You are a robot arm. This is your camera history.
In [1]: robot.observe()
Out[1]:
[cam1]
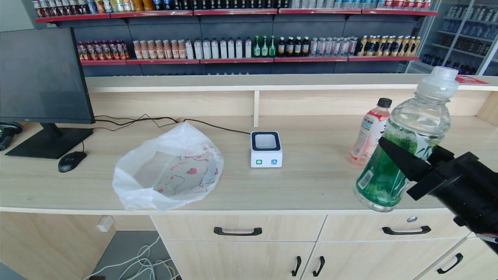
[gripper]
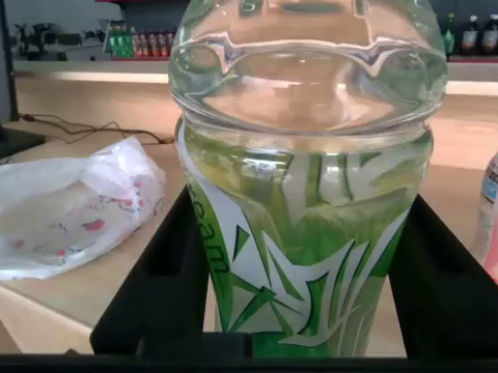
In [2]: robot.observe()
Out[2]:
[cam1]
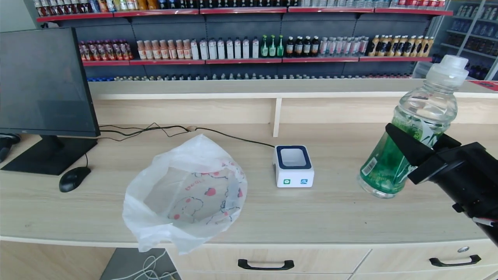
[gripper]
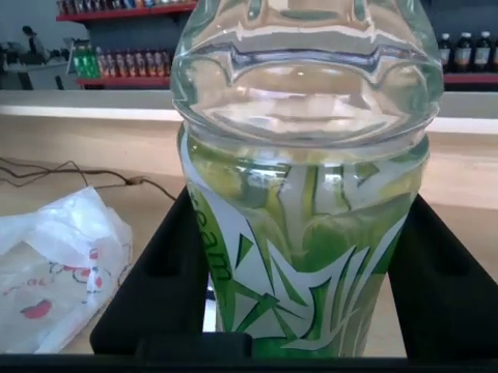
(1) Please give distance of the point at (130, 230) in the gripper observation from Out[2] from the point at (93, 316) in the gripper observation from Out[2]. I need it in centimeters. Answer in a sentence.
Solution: That's roughly 15.2 cm.
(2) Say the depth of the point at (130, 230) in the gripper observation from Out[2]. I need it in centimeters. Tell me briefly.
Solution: 50.3 cm.
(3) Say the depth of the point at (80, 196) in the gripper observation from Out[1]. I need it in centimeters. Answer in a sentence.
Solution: Its depth is about 60.9 cm.
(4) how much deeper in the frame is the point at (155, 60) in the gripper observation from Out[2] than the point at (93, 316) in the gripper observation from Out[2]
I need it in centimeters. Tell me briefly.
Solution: Around 179.5 cm, I think.
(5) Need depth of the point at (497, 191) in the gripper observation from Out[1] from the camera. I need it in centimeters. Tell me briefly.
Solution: Maybe 26.3 cm.
